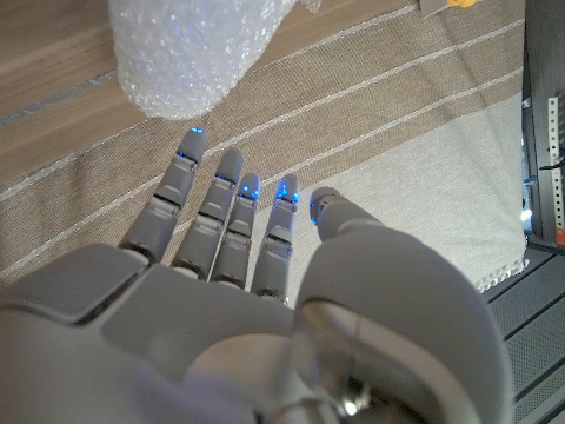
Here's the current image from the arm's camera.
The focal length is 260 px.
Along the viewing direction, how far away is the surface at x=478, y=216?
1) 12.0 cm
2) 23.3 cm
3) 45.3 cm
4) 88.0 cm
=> 4
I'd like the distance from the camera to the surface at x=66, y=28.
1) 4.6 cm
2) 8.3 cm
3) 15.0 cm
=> 3
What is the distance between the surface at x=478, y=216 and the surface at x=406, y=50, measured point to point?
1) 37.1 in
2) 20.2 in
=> 2
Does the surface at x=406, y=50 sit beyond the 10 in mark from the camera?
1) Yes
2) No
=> 1
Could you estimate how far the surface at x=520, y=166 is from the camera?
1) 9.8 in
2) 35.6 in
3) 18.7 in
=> 2
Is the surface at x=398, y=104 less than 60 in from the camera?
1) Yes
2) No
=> 1
